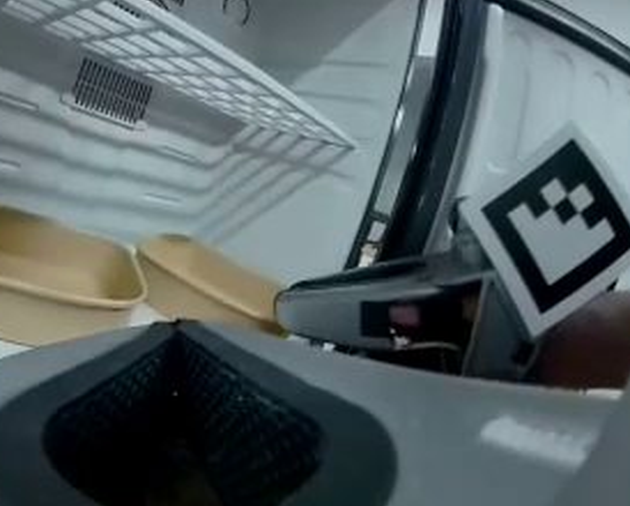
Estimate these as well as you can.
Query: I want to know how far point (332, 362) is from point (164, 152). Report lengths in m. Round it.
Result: 0.35 meters
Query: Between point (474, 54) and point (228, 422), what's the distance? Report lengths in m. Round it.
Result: 0.37 meters
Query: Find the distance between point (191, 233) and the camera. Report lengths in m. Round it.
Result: 0.45 meters
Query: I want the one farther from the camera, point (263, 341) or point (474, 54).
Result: Point (474, 54)
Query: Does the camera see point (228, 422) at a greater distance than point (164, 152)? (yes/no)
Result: No
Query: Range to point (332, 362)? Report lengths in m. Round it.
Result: 0.09 meters
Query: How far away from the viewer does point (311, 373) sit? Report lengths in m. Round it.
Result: 0.08 meters
